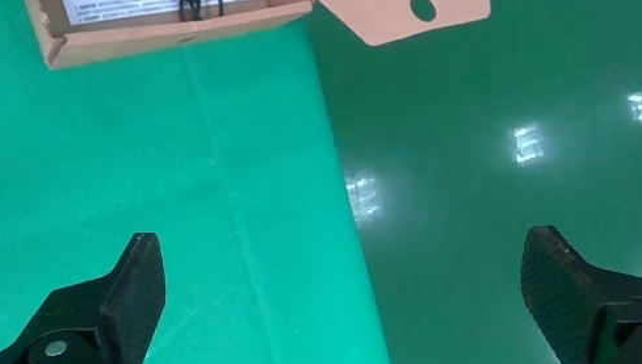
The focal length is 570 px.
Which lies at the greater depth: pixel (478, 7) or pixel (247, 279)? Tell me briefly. Pixel (478, 7) lies farther out.
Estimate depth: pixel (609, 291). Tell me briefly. The depth is 11.7 centimeters.
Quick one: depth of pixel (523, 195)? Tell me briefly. It's 54.5 centimeters away.
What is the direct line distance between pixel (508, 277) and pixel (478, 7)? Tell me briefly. Approximately 25.9 centimeters.
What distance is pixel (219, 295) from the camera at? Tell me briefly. Estimated at 40.6 centimeters.
